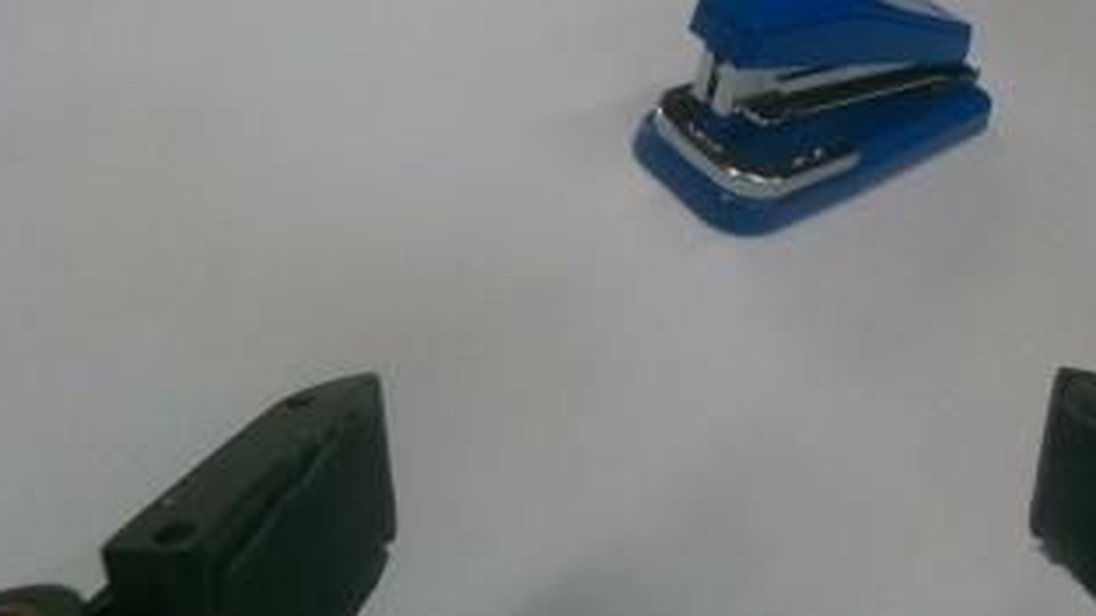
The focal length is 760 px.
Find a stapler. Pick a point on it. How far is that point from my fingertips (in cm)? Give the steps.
Where the fingertips would meet: at (702, 411), depth ≈ 11.4 cm
Stapler: at (835, 92), depth ≈ 23.4 cm
Forward = object depth − fingertip depth = 23.4 − 11.4 = 12.0 cm
Right of the fingertips ≈ 5.1 cm
Down from the fingertips ≈ -9.0 cm
Total distance = √(forward² + right² + down²) = √(12.0² + 5.1² + (-9.0)²) = 15.8 cm
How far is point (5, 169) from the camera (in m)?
0.20
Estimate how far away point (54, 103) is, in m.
0.22
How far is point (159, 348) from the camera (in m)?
0.17
